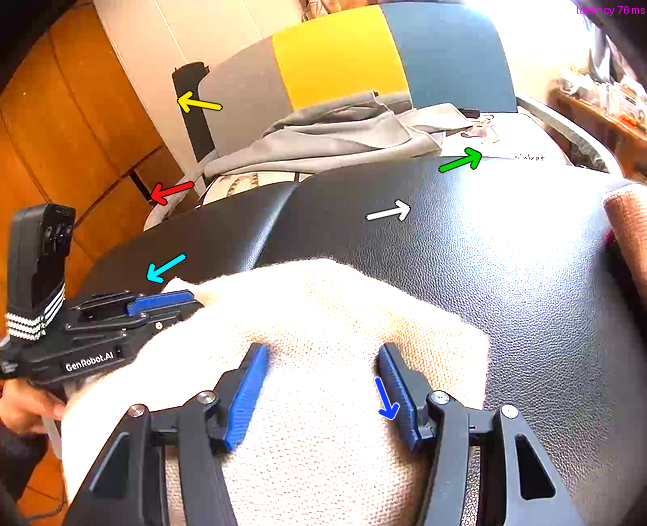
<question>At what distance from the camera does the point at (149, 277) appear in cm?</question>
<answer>31.7 centimetres.</answer>
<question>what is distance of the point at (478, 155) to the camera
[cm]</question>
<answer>41.5 centimetres.</answer>
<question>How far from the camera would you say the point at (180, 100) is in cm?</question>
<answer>76.9 centimetres.</answer>
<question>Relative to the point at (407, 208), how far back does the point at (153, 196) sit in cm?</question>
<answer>81.1 centimetres.</answer>
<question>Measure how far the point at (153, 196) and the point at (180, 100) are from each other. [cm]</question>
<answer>52.1 centimetres.</answer>
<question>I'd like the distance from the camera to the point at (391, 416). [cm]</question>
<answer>8.6 centimetres.</answer>
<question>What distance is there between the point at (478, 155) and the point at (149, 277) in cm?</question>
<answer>67.8 centimetres.</answer>
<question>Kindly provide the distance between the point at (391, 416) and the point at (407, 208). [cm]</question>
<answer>19.2 centimetres.</answer>
